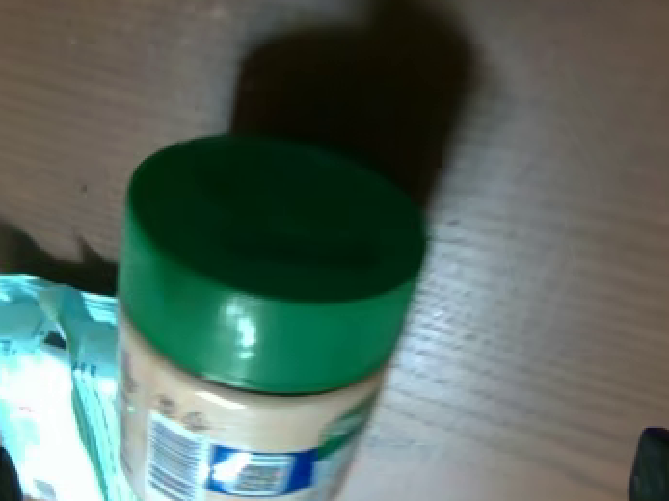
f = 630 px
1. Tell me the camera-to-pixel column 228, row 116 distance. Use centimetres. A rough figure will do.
17
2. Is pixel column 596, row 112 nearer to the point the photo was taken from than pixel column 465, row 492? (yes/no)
yes
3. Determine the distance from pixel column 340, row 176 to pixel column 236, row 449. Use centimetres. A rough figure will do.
7
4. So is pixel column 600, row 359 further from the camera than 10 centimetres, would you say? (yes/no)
yes
